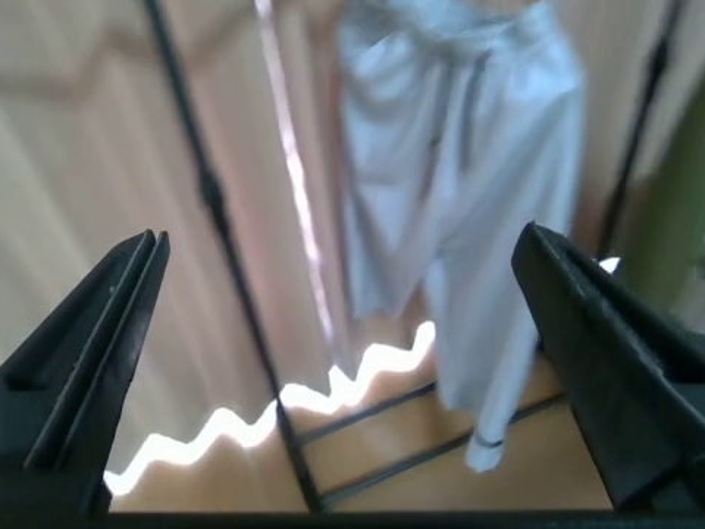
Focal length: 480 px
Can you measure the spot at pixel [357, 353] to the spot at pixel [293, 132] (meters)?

0.638 meters

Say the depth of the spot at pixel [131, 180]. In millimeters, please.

753 millimeters

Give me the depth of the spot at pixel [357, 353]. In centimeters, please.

123.6 centimeters

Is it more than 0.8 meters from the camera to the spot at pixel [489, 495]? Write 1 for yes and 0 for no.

1

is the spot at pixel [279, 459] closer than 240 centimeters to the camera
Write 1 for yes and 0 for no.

1

